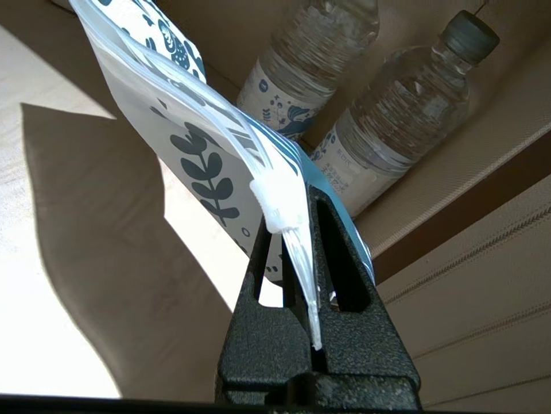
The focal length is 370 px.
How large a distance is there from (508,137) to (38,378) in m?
0.264

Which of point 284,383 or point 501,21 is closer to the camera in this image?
point 284,383

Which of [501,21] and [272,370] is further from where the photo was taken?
[501,21]

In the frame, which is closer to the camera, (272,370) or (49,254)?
(272,370)

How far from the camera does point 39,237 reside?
21.8 cm

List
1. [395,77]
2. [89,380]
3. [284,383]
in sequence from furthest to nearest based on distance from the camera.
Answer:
[395,77] → [89,380] → [284,383]

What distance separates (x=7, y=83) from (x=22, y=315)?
0.604 ft

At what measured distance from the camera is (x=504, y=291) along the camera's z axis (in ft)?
1.655

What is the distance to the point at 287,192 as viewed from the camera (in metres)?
0.099

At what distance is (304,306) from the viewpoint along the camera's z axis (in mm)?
84

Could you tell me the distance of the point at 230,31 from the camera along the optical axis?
37.7 centimetres

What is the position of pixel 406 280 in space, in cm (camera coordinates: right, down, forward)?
(19.3, 10.8, 55.7)

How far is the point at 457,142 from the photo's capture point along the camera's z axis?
0.827ft

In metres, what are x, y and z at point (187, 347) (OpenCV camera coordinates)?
(-0.053, 0.085, 0.224)

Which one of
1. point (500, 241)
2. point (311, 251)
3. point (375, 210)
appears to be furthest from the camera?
point (500, 241)

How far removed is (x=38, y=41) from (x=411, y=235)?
340mm

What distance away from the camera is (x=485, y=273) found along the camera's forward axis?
50.1cm

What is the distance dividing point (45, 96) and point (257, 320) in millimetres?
287

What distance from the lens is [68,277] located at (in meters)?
0.213

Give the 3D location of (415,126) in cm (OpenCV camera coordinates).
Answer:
(9.7, -5.6, 25.9)

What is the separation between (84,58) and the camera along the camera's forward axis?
1.068 ft

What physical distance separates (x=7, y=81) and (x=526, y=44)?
375 millimetres

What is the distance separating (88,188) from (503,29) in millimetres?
315
